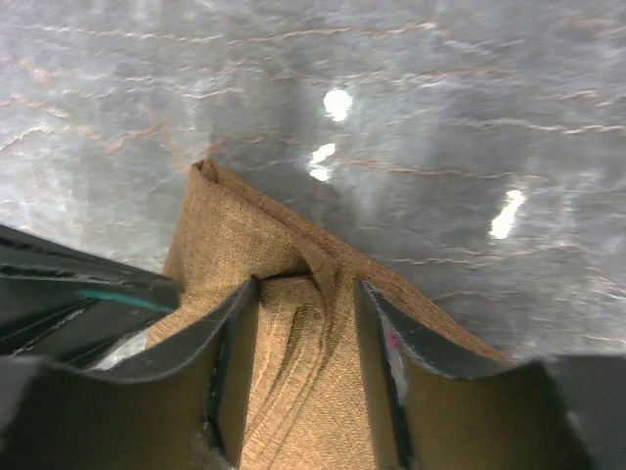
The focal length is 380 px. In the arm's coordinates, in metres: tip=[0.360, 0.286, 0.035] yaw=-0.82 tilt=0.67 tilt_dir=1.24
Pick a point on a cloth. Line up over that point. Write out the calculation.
Cloth: at (236, 235)
Where the gripper would land: (309, 285)
Error right in the image ≈ -0.032 m
Error up in the image ≈ 0.019 m
Image right, in the arm's axes = (cos(yaw), sin(yaw)) = (cos(-0.82), sin(-0.82)) = (0.682, -0.731)
Image up, in the arm's axes = (-sin(yaw), cos(yaw)) = (0.731, 0.682)
Move = error right × image right + error up × image up = -0.032 × (0.682, -0.731) + 0.019 × (0.731, 0.682) = (-0.008, 0.036) m
Target = tip + move = (0.360, 0.286) + (-0.008, 0.036) = (0.352, 0.322) m
Distance to move = √((-0.008)² + 0.036²) = 0.037 m
Lined up before moving (within 0.02 m)? 0.037 ≥ 0.02, so no
